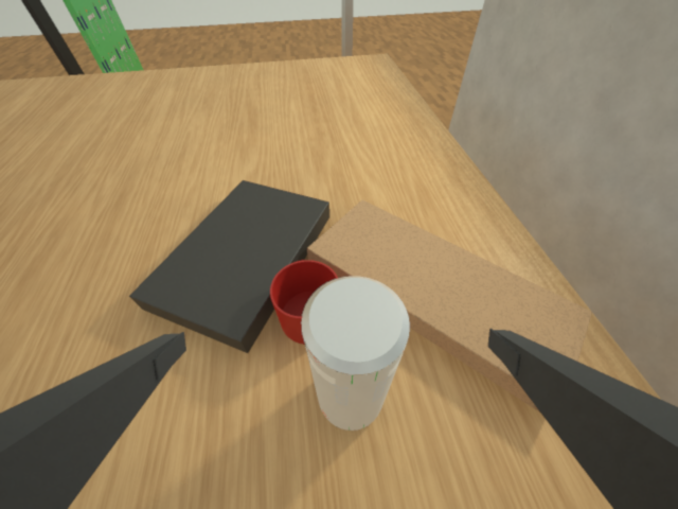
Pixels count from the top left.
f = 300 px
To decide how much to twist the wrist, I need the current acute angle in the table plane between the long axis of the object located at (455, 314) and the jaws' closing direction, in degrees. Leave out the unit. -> 39
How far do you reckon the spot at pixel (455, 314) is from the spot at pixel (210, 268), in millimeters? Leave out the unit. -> 237
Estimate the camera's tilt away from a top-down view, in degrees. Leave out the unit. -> 40
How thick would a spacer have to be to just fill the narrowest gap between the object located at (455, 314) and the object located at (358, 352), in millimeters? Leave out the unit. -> 55
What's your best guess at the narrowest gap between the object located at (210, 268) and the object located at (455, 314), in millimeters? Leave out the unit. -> 6
